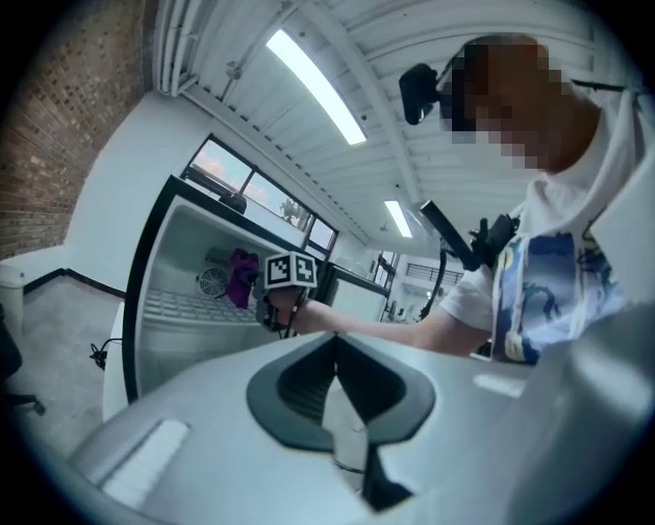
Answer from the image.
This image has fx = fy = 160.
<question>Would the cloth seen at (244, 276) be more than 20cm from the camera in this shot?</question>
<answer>Yes.</answer>
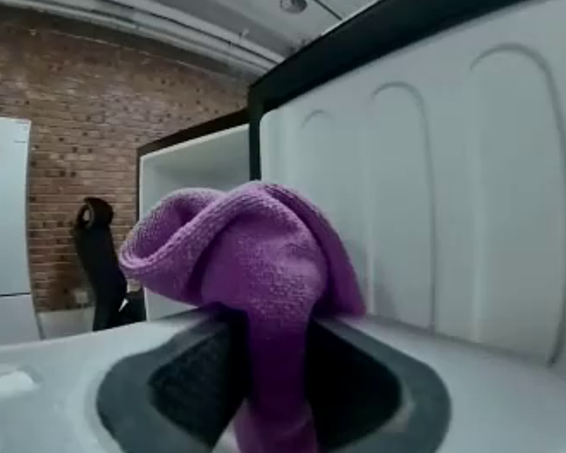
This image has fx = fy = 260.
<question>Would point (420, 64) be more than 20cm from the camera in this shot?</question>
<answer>No.</answer>
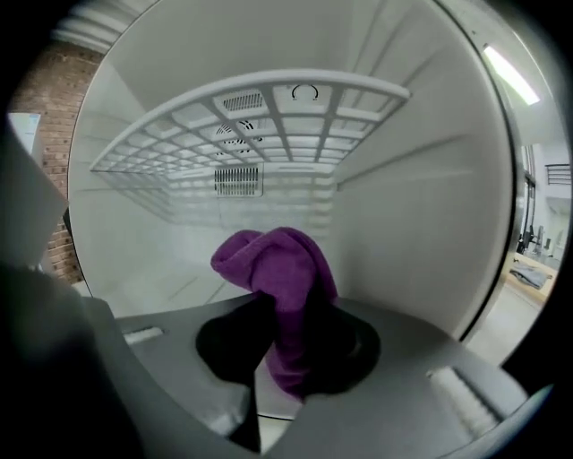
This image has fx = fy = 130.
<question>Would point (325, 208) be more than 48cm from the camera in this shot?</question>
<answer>No.</answer>
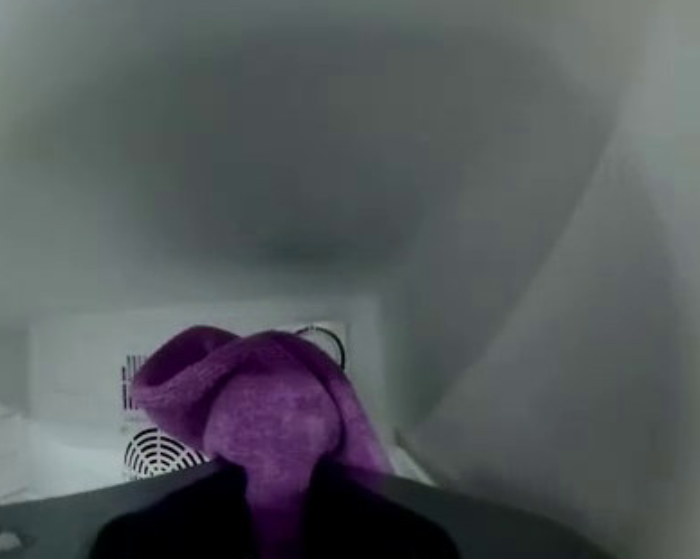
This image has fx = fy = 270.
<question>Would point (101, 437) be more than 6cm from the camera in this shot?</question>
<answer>Yes.</answer>
